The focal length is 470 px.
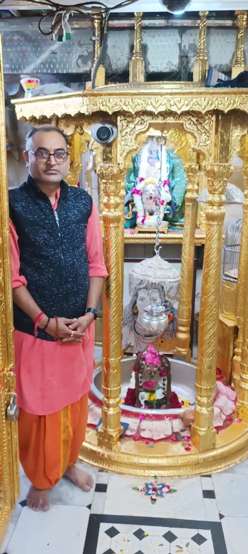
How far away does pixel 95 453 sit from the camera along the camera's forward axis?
7.87 ft

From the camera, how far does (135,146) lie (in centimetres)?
211

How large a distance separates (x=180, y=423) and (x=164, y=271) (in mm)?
953

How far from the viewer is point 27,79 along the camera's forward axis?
10.2ft

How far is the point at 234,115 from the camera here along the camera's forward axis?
207 cm

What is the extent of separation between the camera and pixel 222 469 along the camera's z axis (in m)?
2.38

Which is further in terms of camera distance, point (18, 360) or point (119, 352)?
point (119, 352)

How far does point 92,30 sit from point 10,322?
7.77 ft

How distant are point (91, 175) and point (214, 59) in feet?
4.53

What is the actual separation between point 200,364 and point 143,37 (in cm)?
205

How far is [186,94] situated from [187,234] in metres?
1.49

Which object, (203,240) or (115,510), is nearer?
(115,510)

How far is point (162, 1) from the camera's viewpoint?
5.39 feet

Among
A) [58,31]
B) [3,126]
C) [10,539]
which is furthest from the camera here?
[58,31]

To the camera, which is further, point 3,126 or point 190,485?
point 190,485

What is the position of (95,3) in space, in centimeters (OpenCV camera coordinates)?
(-12, -114, 198)

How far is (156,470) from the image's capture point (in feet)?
7.61

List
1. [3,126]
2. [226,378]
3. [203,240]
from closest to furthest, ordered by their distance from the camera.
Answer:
[3,126], [226,378], [203,240]

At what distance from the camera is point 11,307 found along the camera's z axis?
1414 mm

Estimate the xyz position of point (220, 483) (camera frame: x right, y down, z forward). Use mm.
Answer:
(465, 1002, 2278)

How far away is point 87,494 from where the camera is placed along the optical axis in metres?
2.20

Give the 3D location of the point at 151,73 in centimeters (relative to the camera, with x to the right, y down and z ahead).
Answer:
(18, -133, 312)

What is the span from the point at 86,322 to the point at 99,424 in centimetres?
88
